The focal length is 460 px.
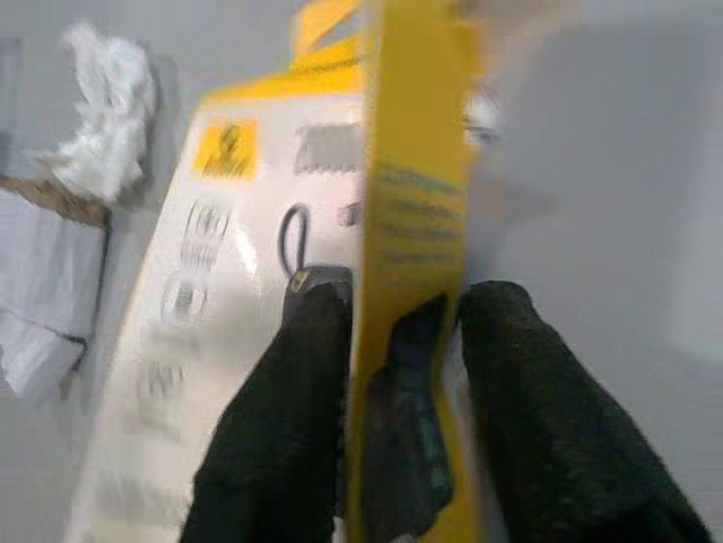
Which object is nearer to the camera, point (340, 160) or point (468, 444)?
point (468, 444)

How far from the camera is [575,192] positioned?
0.350 feet

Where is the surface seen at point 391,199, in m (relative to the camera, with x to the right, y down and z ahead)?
(0.005, -0.013, 0.085)

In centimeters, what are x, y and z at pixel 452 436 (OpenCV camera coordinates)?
(1.6, 2.9, 8.2)

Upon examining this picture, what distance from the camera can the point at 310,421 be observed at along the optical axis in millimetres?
66

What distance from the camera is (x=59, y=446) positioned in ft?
0.775

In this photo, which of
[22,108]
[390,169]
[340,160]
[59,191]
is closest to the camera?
[390,169]

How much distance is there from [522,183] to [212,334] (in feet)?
0.291

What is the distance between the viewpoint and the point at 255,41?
0.575 ft

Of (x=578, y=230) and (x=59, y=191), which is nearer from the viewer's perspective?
(x=578, y=230)

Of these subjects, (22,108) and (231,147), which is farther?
(22,108)

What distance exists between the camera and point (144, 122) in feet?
0.653

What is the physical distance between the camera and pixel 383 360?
87 mm

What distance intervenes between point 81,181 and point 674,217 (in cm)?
22.1

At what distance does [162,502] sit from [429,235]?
96mm

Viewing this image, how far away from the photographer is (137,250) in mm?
210

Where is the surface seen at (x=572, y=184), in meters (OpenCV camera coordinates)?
(0.048, -0.020, 0.107)

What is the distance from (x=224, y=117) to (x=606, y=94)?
0.101 m

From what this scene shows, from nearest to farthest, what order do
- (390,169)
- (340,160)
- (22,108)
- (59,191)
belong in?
1. (390,169)
2. (340,160)
3. (59,191)
4. (22,108)

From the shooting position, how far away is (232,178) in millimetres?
131

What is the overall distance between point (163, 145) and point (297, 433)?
18.0 cm

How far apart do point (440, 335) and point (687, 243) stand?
0.180 feet

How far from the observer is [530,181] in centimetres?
11.2
